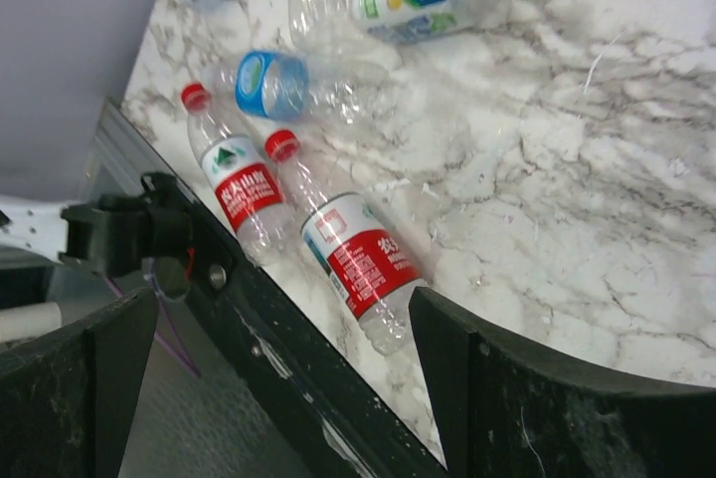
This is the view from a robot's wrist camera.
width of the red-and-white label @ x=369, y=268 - 57 mm
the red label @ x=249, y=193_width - 57 mm
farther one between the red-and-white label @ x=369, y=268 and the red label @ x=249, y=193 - the red label
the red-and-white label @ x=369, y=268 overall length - 87 mm
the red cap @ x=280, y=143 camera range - 408 mm
